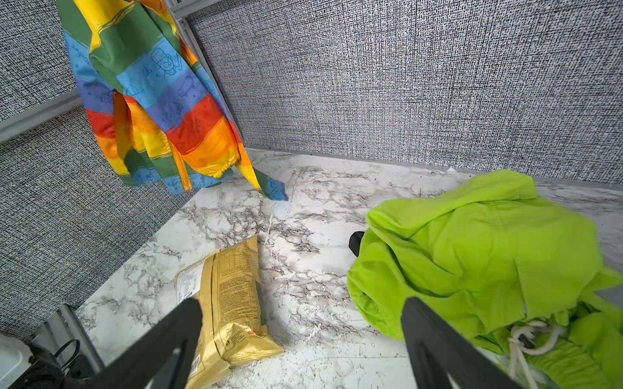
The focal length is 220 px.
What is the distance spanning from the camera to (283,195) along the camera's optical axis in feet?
2.158

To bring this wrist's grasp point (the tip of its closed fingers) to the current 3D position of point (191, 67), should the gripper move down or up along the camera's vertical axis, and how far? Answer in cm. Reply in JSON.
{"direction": "up", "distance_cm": 25.7}

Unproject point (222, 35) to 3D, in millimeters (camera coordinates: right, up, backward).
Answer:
(-262, 463, -711)

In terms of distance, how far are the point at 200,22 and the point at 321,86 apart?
461 millimetres

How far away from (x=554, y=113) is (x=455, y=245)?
0.381 metres

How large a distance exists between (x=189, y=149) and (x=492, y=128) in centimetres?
66.8

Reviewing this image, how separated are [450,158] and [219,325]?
2.086ft

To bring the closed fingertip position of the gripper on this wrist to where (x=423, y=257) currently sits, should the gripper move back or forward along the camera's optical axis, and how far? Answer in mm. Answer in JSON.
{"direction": "forward", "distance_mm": 216}

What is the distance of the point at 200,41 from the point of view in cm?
77.2

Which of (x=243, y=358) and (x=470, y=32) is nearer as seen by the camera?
(x=243, y=358)

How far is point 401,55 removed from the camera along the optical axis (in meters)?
0.500

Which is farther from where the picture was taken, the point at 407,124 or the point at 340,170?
the point at 340,170

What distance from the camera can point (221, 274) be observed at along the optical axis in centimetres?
44.1

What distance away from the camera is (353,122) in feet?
2.190

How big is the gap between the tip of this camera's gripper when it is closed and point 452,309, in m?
0.274

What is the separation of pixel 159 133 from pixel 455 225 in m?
0.583

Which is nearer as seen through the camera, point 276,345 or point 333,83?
point 276,345

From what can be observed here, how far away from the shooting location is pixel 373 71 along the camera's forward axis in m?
0.551

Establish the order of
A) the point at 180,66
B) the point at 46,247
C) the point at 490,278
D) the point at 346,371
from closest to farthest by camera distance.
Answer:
the point at 490,278 < the point at 346,371 < the point at 180,66 < the point at 46,247

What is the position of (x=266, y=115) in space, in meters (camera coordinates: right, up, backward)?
(-0.141, 0.259, -0.841)

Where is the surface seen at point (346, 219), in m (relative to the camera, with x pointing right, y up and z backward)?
(0.108, -0.075, -0.538)

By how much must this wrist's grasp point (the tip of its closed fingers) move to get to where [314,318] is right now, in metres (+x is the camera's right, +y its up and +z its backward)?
(0.023, -0.177, -0.307)

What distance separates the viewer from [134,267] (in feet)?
2.060

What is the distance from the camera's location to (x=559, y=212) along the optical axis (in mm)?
254

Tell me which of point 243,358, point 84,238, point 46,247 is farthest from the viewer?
point 84,238

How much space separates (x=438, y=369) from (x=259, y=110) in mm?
867

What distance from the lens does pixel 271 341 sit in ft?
1.162
